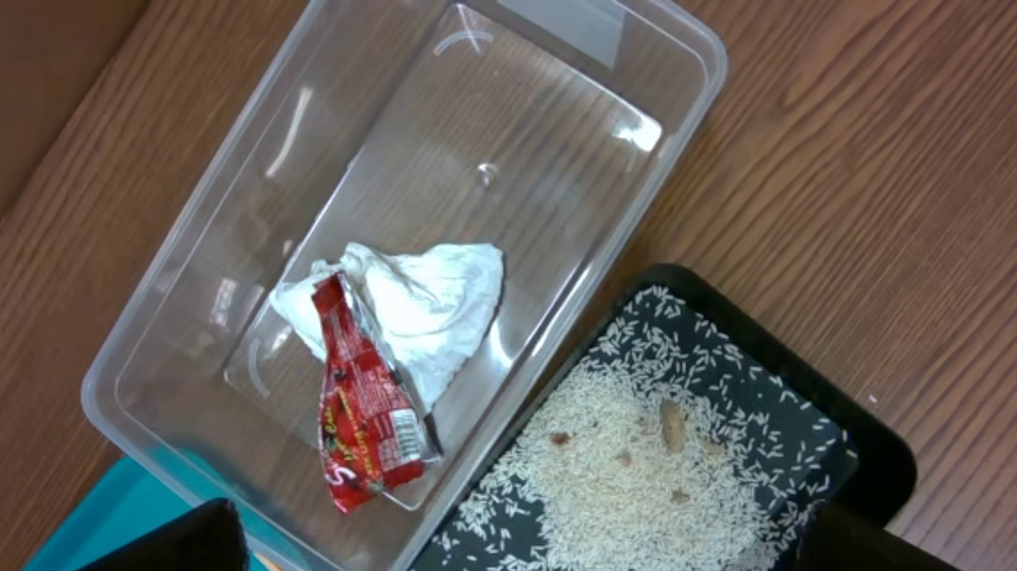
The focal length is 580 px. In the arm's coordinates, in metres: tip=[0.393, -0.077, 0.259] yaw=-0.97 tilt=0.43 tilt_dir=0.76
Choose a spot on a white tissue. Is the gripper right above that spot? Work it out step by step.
White tissue: at (430, 292)
Spot straight below the gripper: (552, 374)
Error right in the picture ≈ -0.073 m
Error up in the picture ≈ 0.049 m
Picture right, in the arm's axes = (cos(yaw), sin(yaw)) = (cos(-0.97), sin(-0.97)) = (0.565, -0.825)
Picture up, in the arm's axes = (-sin(yaw), cos(yaw)) = (0.825, 0.565)
Move = error right × picture right + error up × picture up = -0.073 × (0.565, -0.825) + 0.049 × (0.825, 0.565) = (-0.001, 0.088) m
Target = tip + move = (0.393, -0.077) + (-0.001, 0.088) = (0.392, 0.011) m
Length of the move = √((-0.001)² + 0.088²) = 0.088 m
Lined up (within 0.02 m)? 0.088 ≥ 0.02, so no
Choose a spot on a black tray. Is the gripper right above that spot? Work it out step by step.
Black tray: at (872, 493)
Spot straight below the gripper: (552, 374)
Error right in the picture ≈ 0.180 m
Error up in the picture ≈ -0.063 m
Picture right, in the arm's axes = (cos(yaw), sin(yaw)) = (cos(-0.97), sin(-0.97)) = (0.565, -0.825)
Picture up, in the arm's axes = (-sin(yaw), cos(yaw)) = (0.825, 0.565)
Move = error right × picture right + error up × picture up = 0.180 × (0.565, -0.825) + (-0.063) × (0.825, 0.565) = (0.050, -0.184) m
Target = tip + move = (0.393, -0.077) + (0.050, -0.184) = (0.443, -0.261) m
Length of the move = √(0.050² + (-0.184)²) = 0.191 m
Lined up (within 0.02 m)? 0.191 ≥ 0.02, so no
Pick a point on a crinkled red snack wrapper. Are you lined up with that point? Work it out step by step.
Crinkled red snack wrapper: at (375, 444)
Spot straight below the gripper: (552, 374)
Error right in the picture ≈ -0.104 m
Error up in the picture ≈ -0.042 m
Picture right, in the arm's axes = (cos(yaw), sin(yaw)) = (cos(-0.97), sin(-0.97)) = (0.565, -0.825)
Picture up, in the arm's axes = (-sin(yaw), cos(yaw)) = (0.825, 0.565)
Move = error right × picture right + error up × picture up = -0.104 × (0.565, -0.825) + (-0.042) × (0.825, 0.565) = (-0.093, 0.062) m
Target = tip + move = (0.393, -0.077) + (-0.093, 0.062) = (0.300, -0.015) m
Length of the move = √((-0.093)² + 0.062²) = 0.112 m
Lined up (within 0.02 m)? 0.112 ≥ 0.02, so no
